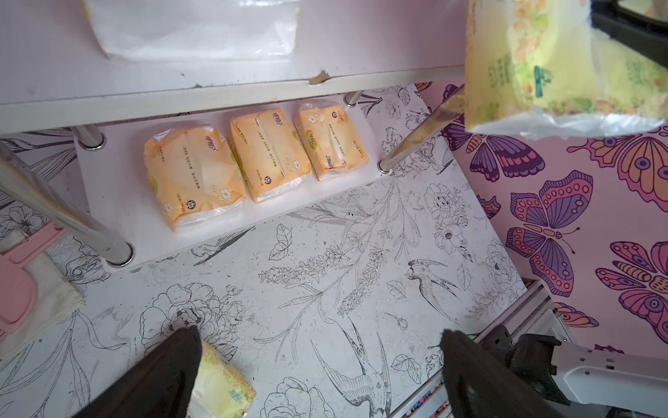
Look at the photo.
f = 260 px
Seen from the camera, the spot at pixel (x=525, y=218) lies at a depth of 689 mm.
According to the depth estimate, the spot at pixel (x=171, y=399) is 81 mm from the camera.
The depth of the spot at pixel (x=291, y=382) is 400 mm.
